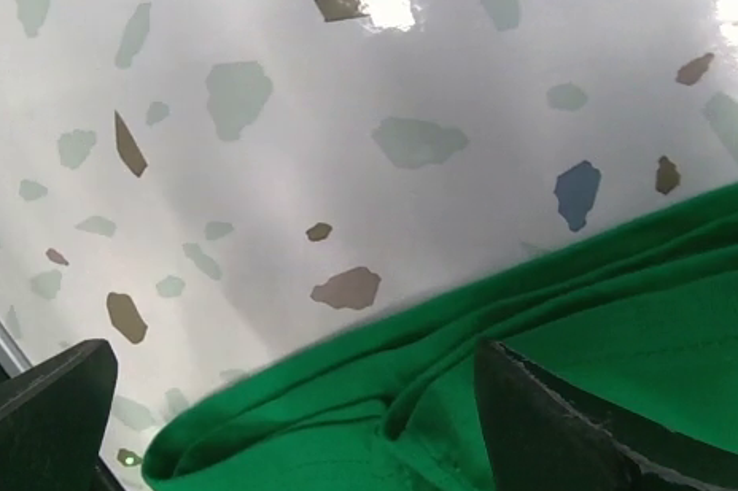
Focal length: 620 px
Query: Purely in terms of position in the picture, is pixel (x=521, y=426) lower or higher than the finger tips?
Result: lower
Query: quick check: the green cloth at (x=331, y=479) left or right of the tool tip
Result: right
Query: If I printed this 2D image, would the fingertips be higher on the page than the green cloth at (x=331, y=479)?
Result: yes
